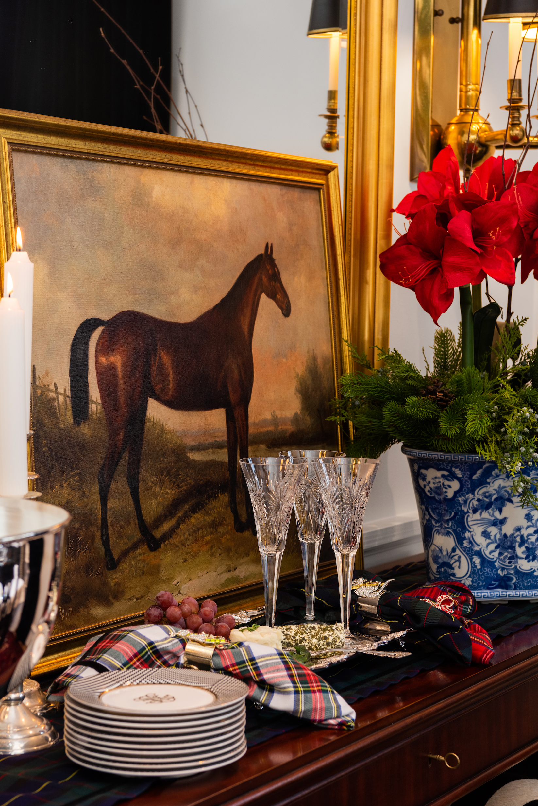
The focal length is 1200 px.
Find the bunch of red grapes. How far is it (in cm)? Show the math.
Pixel: (190, 615)
Endpoints: (148, 607), (235, 625)
Size in the image = √((235 − 148)² + (625 − 607)²) = 89 px
Real size ≈ 10.8 cm
Depth = focal length × real size ÷ size in the image = 1200 × 10.8 ÷ 89 = 145.6 cm
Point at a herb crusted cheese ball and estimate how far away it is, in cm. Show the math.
Pixel: (314, 636)
Endpoints: (283, 635), (344, 637)
Size in the image = √((344 − 283)² + (637 − 635)²) = 61 px
Real size ≈ 7.5 cm
Depth = focal length × real size ÷ size in the image = 1200 × 7.5 ÷ 61 = 147.5 cm
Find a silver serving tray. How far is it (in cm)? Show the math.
Pixel: (356, 649)
Endpoints: (283, 650), (407, 631)
Size in the image = √((407 − 283)² + (650 − 631)²) = 125 px
Real size ≈ 15.6 cm
Depth = focal length × real size ÷ size in the image = 1200 × 15.6 ÷ 125 = 149.8 cm
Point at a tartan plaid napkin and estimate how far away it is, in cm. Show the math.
Pixel: (231, 660)
Endpoints: (85, 648), (352, 708)
Size in the image = √((352 − 85)² + (708 − 648)²) = 274 px
Real size ≈ 30.0 cm
Depth = focal length × real size ÷ size in the image = 1200 × 30.0 ÷ 274 = 131.4 cm
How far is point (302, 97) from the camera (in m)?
1.886
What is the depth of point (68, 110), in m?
1.521
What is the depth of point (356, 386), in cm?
181.2
